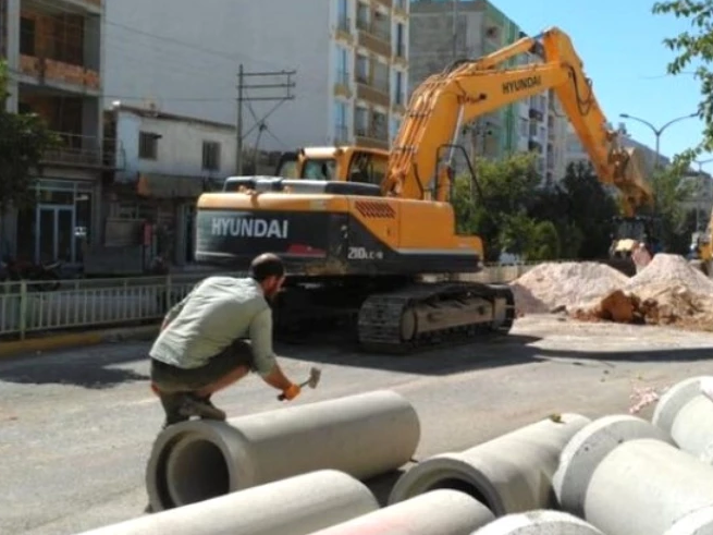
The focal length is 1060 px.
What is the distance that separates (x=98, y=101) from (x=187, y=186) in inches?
188

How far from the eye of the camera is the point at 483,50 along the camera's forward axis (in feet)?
250

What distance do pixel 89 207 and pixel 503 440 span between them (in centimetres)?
3381

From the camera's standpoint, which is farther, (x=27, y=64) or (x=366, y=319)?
(x=27, y=64)

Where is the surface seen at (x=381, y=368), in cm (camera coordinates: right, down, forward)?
(33, 131, 1372)

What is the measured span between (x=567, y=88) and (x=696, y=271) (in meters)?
8.46

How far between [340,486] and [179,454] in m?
1.55

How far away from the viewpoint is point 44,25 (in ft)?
127

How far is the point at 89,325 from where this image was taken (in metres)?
16.3

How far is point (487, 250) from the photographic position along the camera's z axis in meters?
37.8

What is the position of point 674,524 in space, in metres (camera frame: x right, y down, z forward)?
(1.18, 0.96, 3.87)

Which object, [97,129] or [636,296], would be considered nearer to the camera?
[636,296]

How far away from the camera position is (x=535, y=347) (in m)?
16.6

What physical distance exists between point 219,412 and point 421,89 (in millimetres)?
11935

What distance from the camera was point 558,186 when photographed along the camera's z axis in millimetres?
46845

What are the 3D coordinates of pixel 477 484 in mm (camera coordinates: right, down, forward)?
(626, 1119, 5457)

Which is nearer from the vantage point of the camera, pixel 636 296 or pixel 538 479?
pixel 538 479

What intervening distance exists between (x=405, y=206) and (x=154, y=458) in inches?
373

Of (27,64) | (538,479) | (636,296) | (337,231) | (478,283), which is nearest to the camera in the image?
(538,479)

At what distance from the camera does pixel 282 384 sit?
21.5 ft

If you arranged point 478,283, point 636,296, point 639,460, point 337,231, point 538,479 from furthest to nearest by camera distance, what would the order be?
1. point 636,296
2. point 478,283
3. point 337,231
4. point 538,479
5. point 639,460

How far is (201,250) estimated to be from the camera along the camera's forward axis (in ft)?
50.7

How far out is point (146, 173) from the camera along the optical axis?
39.5m
